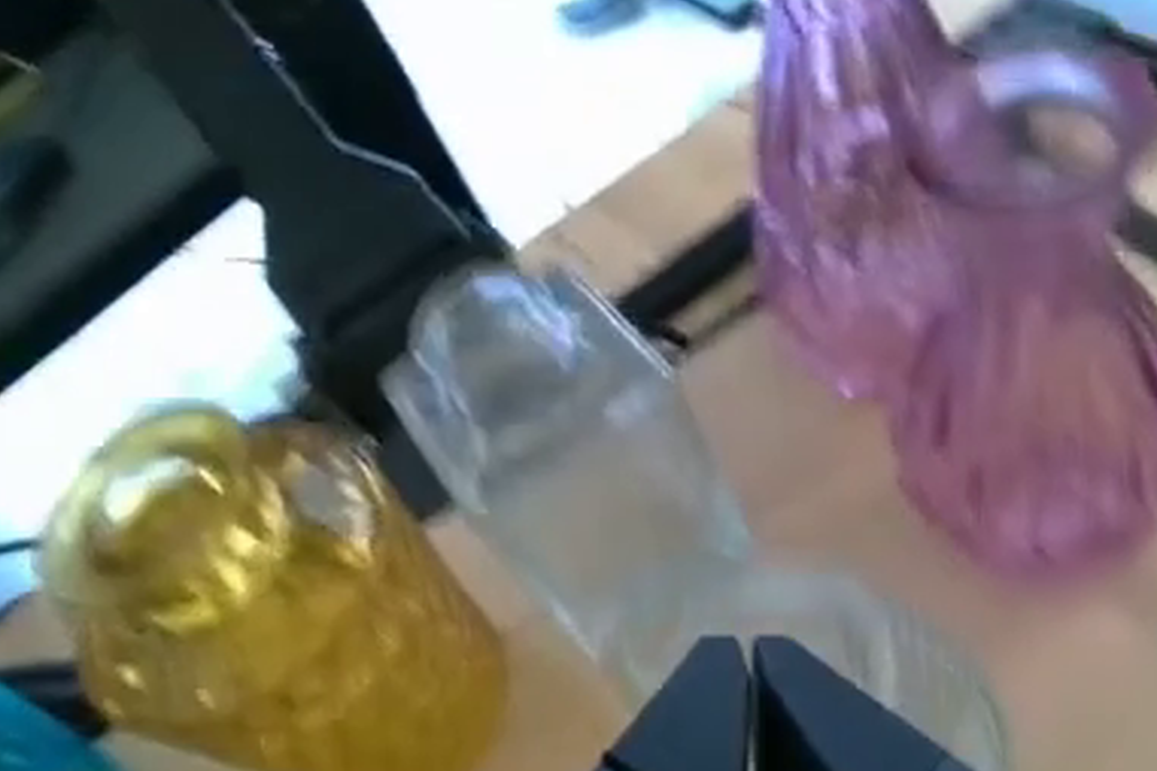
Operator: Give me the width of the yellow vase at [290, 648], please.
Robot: To fit around the yellow vase at [290, 648], the fingers should spread 7.1 centimeters.
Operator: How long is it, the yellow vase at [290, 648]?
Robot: At its longest, the yellow vase at [290, 648] measures roughly 10.4 centimeters.
